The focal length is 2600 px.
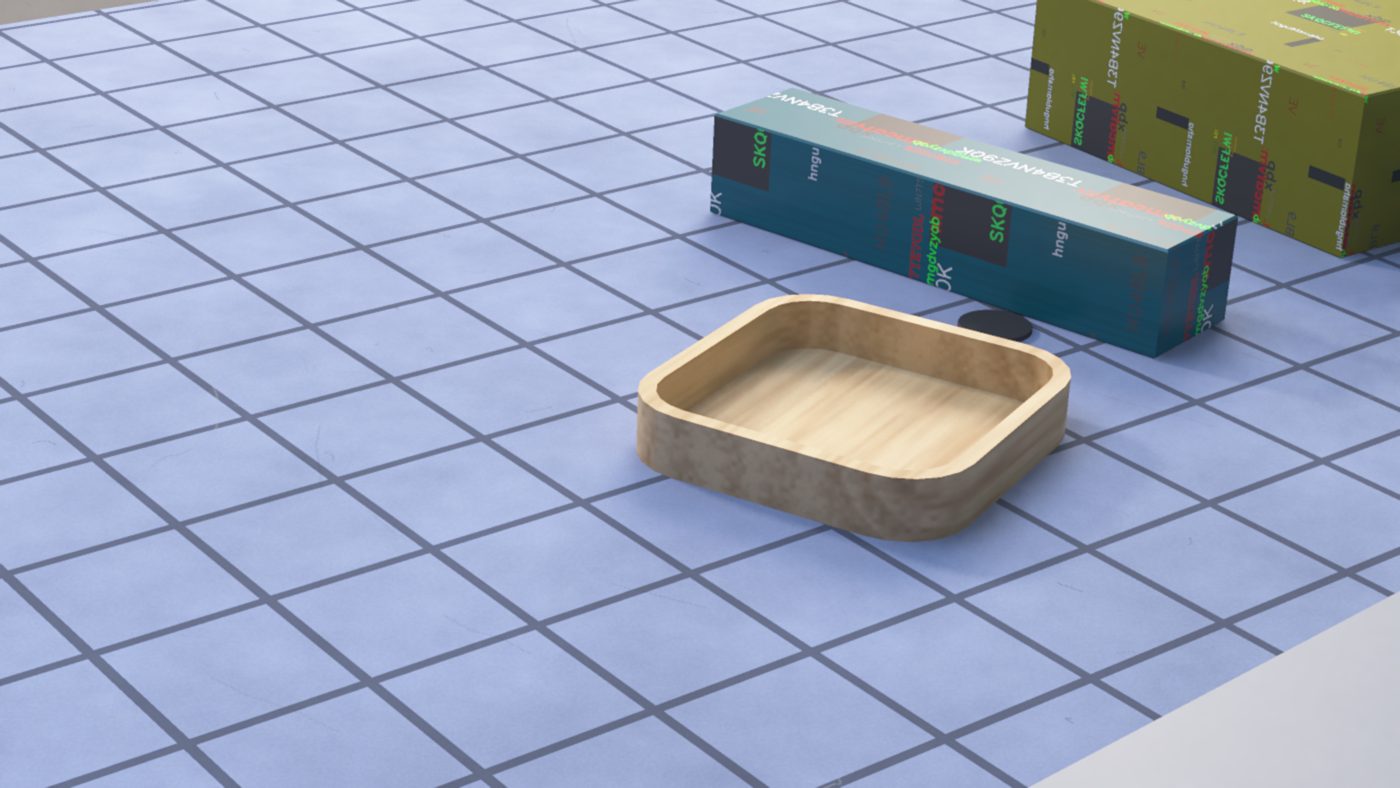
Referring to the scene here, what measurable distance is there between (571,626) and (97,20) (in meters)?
0.56

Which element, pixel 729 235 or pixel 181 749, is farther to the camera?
pixel 729 235

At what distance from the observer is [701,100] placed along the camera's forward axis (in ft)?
3.47

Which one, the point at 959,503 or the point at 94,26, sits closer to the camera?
the point at 959,503

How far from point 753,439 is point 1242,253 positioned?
276 mm

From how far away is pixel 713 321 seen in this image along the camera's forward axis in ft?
2.79

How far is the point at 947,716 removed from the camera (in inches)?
24.85

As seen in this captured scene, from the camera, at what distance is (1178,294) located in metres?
0.83

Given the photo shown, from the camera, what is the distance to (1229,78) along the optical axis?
94.7 centimetres

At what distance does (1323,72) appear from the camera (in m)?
0.92

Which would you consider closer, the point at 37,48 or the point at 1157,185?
the point at 1157,185

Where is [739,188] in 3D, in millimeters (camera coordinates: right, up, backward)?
(14, 73, -927)

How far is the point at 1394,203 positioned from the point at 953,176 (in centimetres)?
17.3

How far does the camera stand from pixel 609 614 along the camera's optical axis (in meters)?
0.67

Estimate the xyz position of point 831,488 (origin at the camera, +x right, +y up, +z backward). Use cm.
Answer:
(3.6, -2.6, -71.6)

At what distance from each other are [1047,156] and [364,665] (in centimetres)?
45.8

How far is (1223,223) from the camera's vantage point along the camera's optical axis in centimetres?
84.4

